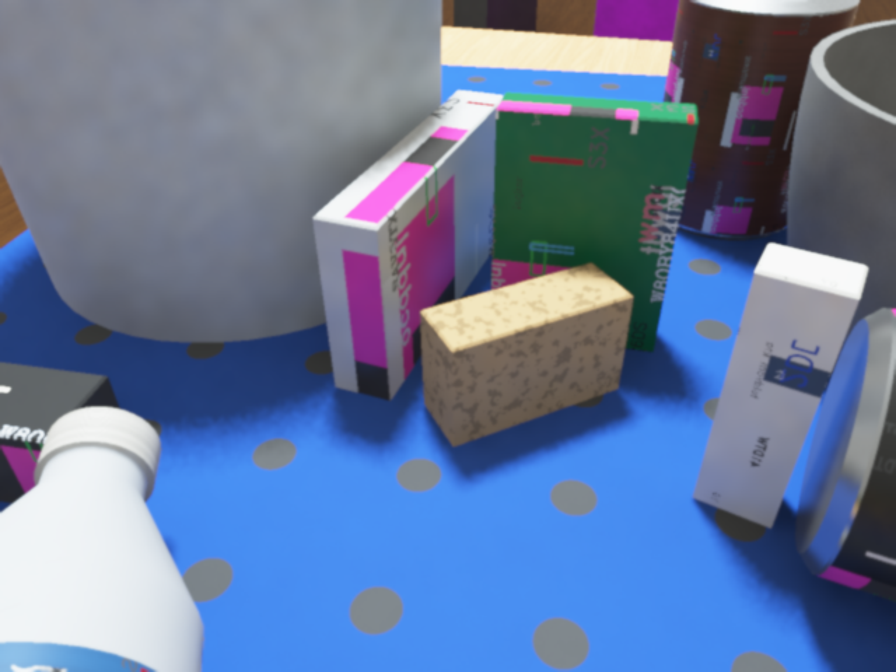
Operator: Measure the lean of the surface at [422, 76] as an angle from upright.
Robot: 1 degree
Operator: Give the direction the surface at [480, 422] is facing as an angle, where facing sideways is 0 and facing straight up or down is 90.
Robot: 0 degrees
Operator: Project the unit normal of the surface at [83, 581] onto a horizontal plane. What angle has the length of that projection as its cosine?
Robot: 60 degrees
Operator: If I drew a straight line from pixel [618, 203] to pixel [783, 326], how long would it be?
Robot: 3in
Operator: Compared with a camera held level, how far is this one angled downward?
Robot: 37 degrees
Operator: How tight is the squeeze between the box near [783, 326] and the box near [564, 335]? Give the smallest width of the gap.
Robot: 2in
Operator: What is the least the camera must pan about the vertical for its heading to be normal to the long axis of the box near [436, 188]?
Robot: 68 degrees
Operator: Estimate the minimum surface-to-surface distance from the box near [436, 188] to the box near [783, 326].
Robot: 4in
